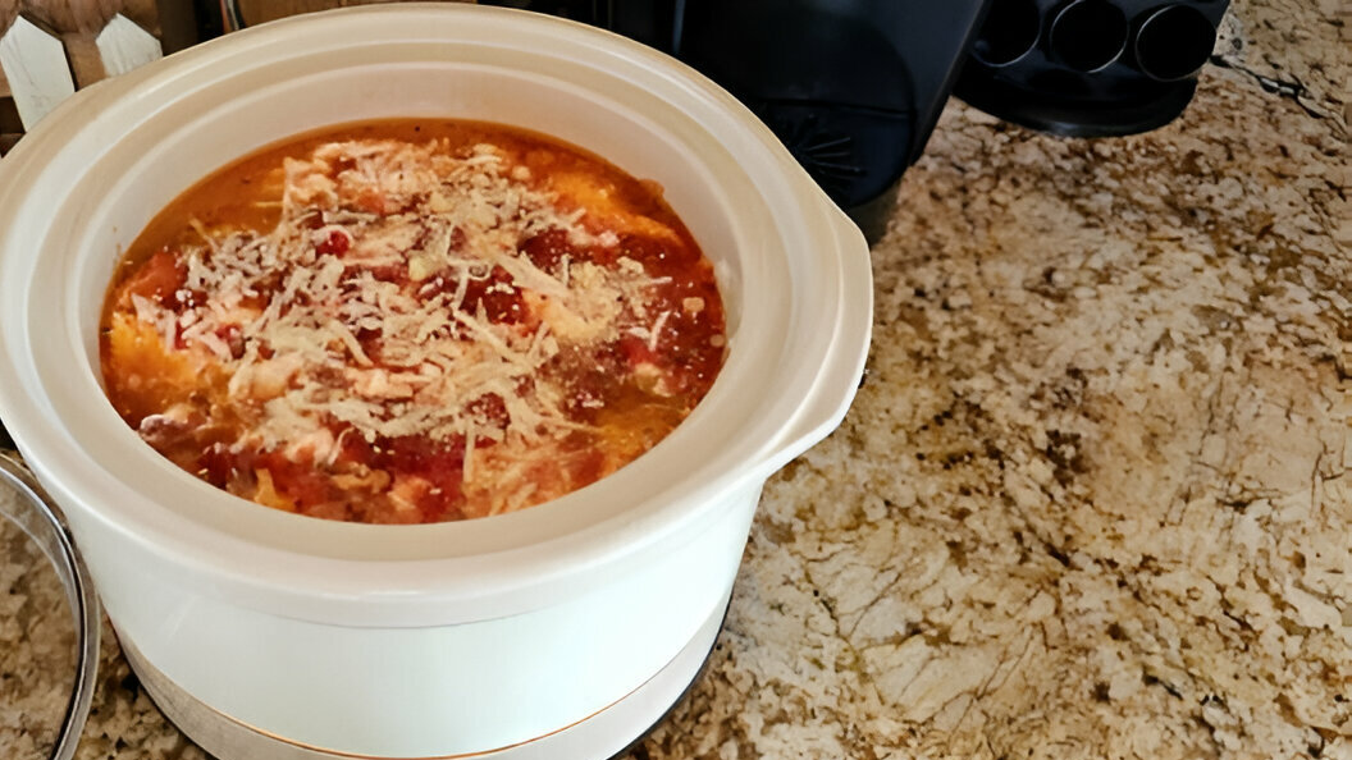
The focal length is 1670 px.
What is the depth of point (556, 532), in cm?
51.7
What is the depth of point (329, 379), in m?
0.615
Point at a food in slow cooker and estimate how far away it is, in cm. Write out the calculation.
Position in the image: (410, 321)
Endpoints: (105, 335), (721, 307)
Size in the image = sqrt((721 - 105)^2 + (335 - 307)^2) = 617 px
Actual size ≈ 23.5 cm
Distance from the camera = focal length * actual size / size in the image = 1670 * 23.5 / 617 = 63.6 cm
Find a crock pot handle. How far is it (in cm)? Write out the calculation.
Position in the image: (845, 339)
Endpoints: (804, 452), (850, 220)
Size in the image = sqrt((850 - 804)^2 + (452 - 220)^2) = 237 px
Actual size ≈ 7.9 cm
Distance from the camera = focal length * actual size / size in the image = 1670 * 7.9 / 237 = 55.7 cm
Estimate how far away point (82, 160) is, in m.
0.626
